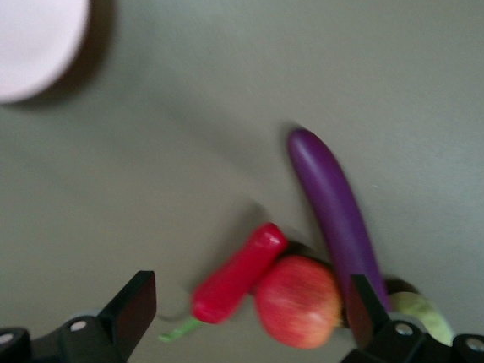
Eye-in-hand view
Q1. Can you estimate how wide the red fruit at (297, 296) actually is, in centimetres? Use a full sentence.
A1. The breadth of the red fruit at (297, 296) is about 7.2 centimetres.

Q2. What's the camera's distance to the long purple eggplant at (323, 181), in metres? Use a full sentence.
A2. The depth of the long purple eggplant at (323, 181) is 0.267 metres.

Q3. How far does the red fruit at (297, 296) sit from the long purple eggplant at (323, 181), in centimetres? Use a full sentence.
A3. The vector from the long purple eggplant at (323, 181) to the red fruit at (297, 296) has a length of 9.7 centimetres.

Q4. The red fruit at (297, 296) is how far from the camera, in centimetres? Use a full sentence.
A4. The red fruit at (297, 296) appears at a camera distance of 26.8 centimetres.

